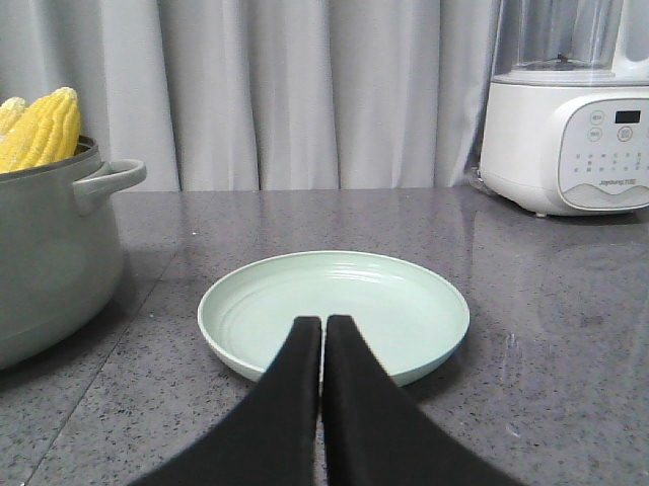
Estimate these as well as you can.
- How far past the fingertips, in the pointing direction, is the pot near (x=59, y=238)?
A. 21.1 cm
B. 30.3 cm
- A
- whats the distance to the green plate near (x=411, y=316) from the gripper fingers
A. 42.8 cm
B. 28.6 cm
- B
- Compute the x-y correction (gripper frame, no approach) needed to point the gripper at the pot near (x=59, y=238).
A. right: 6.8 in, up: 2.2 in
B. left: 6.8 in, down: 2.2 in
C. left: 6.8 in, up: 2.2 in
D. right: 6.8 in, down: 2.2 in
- B
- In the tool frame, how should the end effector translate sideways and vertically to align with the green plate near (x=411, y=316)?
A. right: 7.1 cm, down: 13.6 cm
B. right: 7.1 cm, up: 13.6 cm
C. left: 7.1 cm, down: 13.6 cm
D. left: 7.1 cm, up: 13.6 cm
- A
